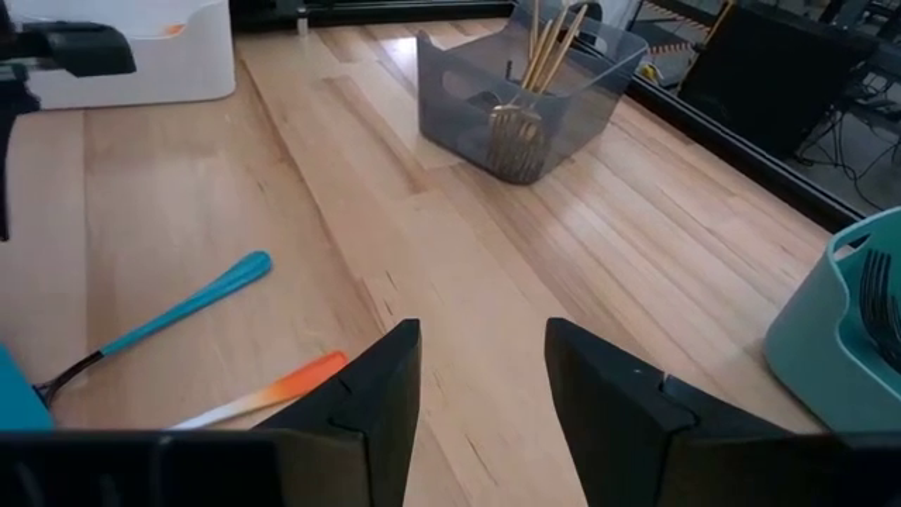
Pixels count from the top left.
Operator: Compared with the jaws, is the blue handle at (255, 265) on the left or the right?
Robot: left
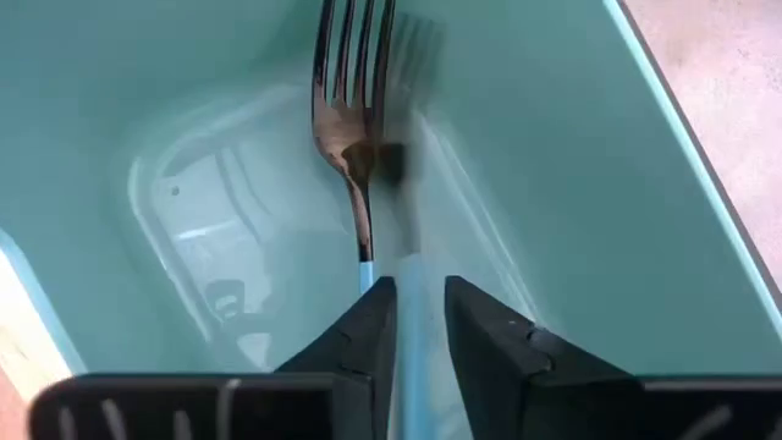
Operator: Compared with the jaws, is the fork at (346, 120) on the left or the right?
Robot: left
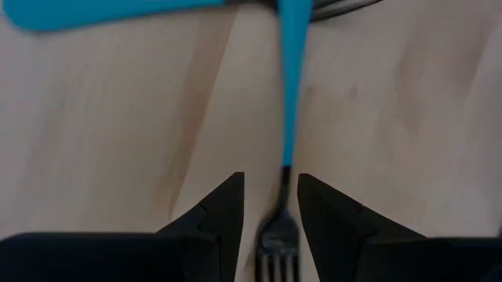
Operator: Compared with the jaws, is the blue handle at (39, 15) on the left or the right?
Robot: left
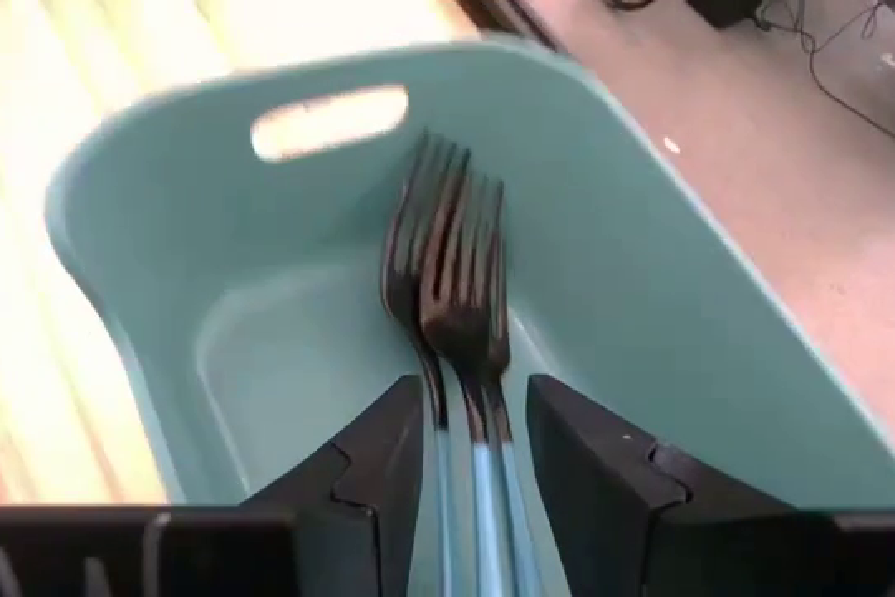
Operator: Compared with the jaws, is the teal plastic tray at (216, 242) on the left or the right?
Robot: left
